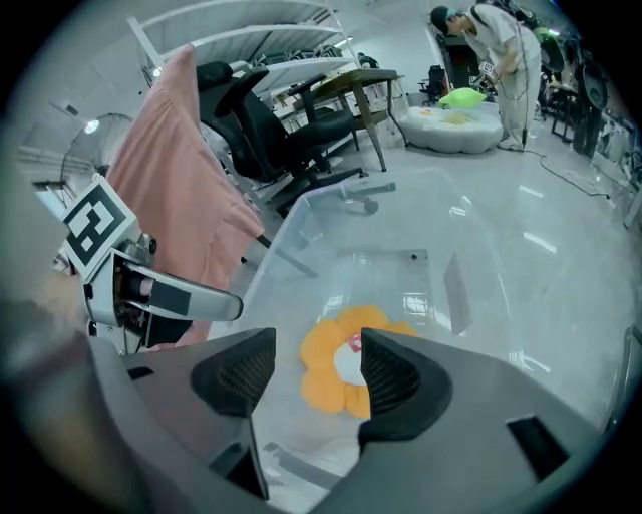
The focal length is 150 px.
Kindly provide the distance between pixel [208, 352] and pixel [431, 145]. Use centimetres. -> approximately 149.3cm
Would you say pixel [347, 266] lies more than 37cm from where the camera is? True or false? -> true
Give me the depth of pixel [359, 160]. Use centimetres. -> approximately 125.5cm
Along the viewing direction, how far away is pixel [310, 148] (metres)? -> approximately 0.467m
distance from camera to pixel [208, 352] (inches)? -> approximately 1.9in
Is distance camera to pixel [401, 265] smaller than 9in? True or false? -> false
